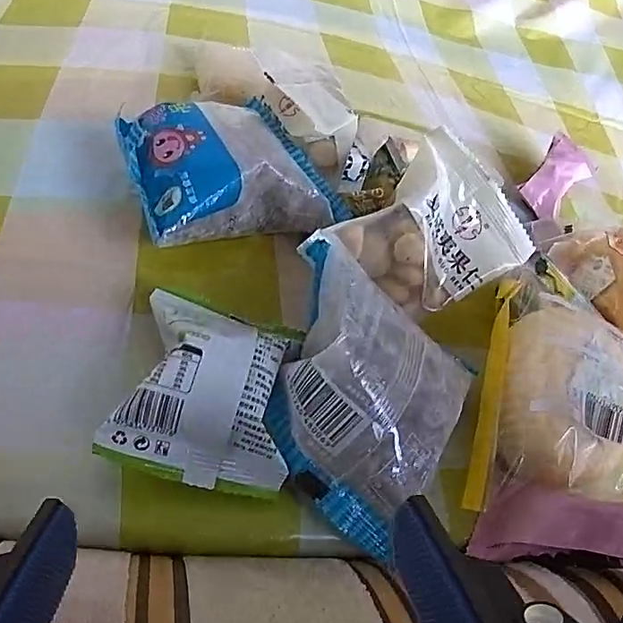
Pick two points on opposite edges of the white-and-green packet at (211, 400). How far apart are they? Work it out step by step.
Real size ~ 5.2 cm
Endpoints: (180, 482), (241, 323)
Size in pixels = sqrt((241 - 180)**2 + (482 - 323)**2) = 170 px
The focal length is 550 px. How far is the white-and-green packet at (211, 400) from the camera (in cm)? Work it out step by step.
Depth = focal length * real size / size in pixels = 550 * 5.2 / 170 = 16.8 cm
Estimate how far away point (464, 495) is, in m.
0.184
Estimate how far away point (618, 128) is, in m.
0.397
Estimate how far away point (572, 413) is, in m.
0.167
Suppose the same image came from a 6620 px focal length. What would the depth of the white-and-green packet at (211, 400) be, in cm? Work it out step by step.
Depth = focal length * real size / size in pixels = 6620 * 5.2 / 170 = 202.5 cm
